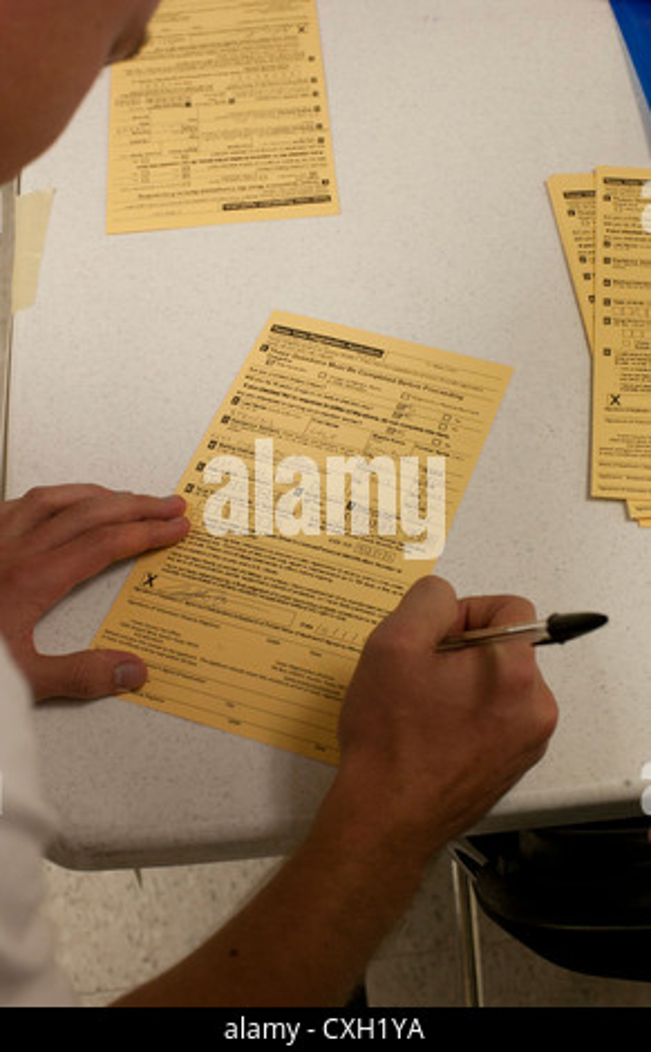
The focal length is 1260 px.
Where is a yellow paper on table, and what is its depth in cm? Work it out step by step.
Location: (278, 583)
Endpoints: (193, 717), (399, 341)
Size in pixels = √((399 - 193)² + (717 - 341)²) = 429 px
Real size ≈ 24.7 cm
Distance = focal length · real size / size in pixels = 1260 · 24.7 / 429 = 72.5 cm
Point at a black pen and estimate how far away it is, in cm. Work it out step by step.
Location: (529, 632)
Endpoints: (437, 647), (607, 618)
Size in pixels = √((607 - 437)² + (647 - 618)²) = 172 px
Real size ≈ 8.6 cm
Distance = focal length · real size / size in pixels = 1260 · 8.6 / 172 = 63.0 cm
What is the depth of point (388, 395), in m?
0.78
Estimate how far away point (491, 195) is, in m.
0.85
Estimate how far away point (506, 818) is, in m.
0.67
